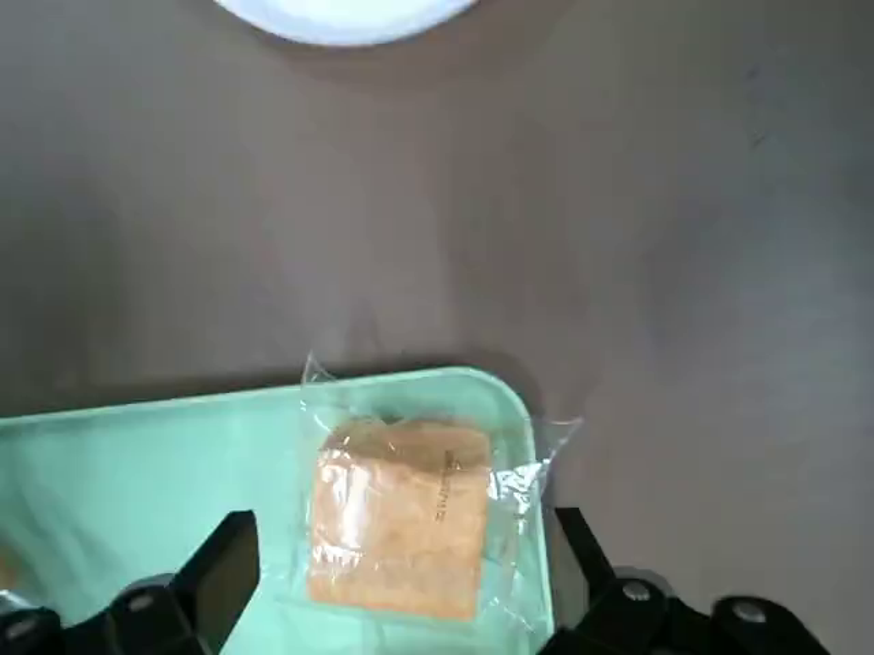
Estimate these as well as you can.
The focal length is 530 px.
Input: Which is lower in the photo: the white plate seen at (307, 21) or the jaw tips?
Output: The jaw tips.
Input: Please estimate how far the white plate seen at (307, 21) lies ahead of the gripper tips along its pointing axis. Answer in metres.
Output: 0.097 m.
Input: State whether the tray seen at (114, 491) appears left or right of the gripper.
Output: Left.
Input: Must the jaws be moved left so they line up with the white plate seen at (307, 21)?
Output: Yes.
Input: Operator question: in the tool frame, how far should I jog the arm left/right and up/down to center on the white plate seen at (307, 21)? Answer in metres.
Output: 0.049 m left, 0.181 m up.
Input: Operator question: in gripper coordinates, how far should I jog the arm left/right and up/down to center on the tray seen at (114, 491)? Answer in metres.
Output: 0.158 m left, 0.041 m down.
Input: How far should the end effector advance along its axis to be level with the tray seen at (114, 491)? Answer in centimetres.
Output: 10.8 cm.
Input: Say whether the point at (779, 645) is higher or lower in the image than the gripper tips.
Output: Lower.
